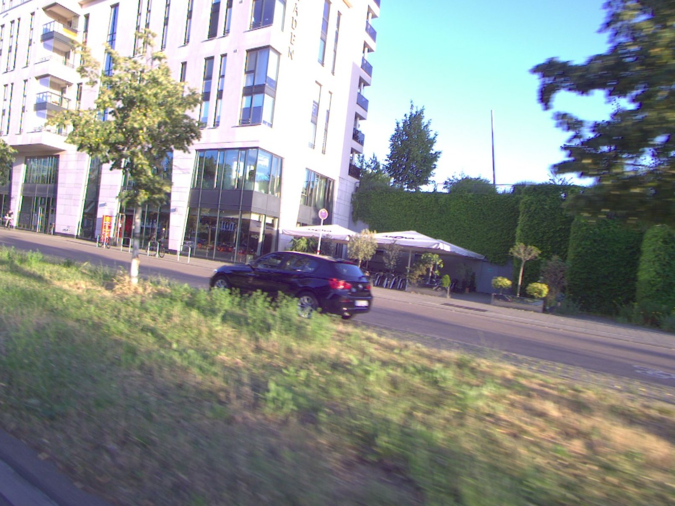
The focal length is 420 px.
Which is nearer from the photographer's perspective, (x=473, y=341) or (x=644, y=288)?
(x=473, y=341)

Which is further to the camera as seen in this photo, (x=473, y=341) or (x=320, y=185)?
(x=320, y=185)

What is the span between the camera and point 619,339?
1226 cm

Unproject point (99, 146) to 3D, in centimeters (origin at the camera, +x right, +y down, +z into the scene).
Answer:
(-493, -213, 859)

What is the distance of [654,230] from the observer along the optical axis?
488cm

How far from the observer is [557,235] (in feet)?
81.9

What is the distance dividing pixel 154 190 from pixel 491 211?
82.8 ft

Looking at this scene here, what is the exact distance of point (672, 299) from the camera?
17248 millimetres

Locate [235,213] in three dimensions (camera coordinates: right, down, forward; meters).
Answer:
(-6.48, -2.38, 26.40)

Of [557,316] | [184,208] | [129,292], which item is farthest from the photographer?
[184,208]

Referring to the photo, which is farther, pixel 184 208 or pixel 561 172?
pixel 184 208

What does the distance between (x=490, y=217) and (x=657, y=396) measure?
79.3 ft

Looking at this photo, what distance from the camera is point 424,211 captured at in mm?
31636

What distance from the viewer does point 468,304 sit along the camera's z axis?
57.0 feet

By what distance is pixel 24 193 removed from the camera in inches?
1568

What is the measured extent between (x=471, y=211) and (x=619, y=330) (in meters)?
16.4

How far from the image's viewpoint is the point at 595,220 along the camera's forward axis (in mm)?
4804

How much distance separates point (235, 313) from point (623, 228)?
612 cm

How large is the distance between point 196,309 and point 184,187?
73.6 ft

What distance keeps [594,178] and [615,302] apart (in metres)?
20.0

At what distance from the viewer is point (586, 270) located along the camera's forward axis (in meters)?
21.4

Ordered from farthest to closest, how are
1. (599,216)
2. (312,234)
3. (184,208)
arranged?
(184,208), (312,234), (599,216)

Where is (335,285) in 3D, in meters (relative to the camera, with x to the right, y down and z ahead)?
(-0.04, 0.65, 8.56)
